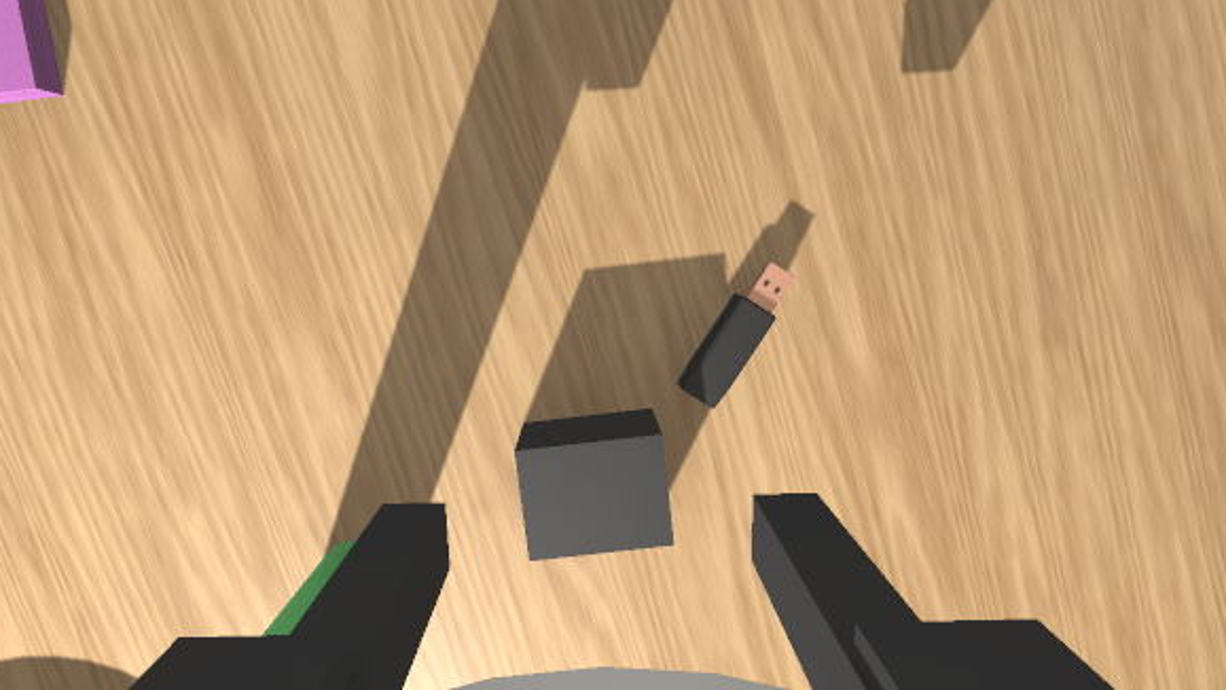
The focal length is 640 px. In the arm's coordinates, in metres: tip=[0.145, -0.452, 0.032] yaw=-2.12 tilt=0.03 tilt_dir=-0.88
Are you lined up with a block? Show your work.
Block: at (593, 485)
Where the gripper would land: (596, 472)
Offset right in the picture ≈ -0.001 m
Offset up in the picture ≈ -0.003 m
Picture right, in the arm's axes = (cos(yaw), sin(yaw)) = (cos(-2.12), sin(-2.12)) = (-0.522, -0.853)
Picture up, in the arm's axes = (-sin(yaw), cos(yaw)) = (0.853, -0.522)
Move = offset right × picture right + offset up × picture up = -0.001 × (-0.522, -0.853) + (-0.003) × (0.853, -0.522) = (-0.002, 0.002) m
Target = tip + move = (0.145, -0.452) + (-0.002, 0.002) = (0.143, -0.450) m
Length of the move = √((-0.002)² + 0.002²) = 0.003 m
Lined up (within 0.02 m)? 0.003 < 0.02, so yes
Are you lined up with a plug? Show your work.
Plug: at (735, 337)
Where the gripper would land: (596, 472)
Offset right in the picture ≈ 0.039 m
Offset up in the picture ≈ 0.032 m
Picture right, in the arm's axes = (cos(yaw), sin(yaw)) = (cos(-2.12), sin(-2.12)) = (-0.522, -0.853)
Picture up, in the arm's axes = (-sin(yaw), cos(yaw)) = (0.853, -0.522)
Move = offset right × picture right + offset up × picture up = 0.039 × (-0.522, -0.853) + 0.032 × (0.853, -0.522) = (0.007, -0.050) m
Target = tip + move = (0.145, -0.452) + (0.007, -0.050) = (0.152, -0.502) m
Length of the move = √(0.007² + (-0.050)²) = 0.050 m
Lined up (within 0.02 m)? 0.050 ≥ 0.02, so no
